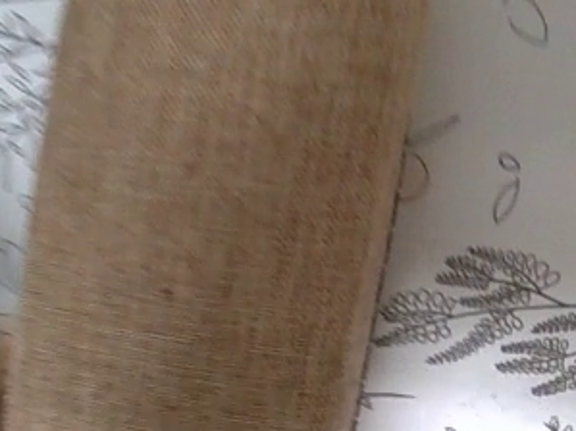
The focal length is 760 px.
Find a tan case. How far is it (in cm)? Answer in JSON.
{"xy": [224, 283], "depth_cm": 11.5}
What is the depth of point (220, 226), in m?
0.114
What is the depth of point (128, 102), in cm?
11.8
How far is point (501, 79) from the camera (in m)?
0.131
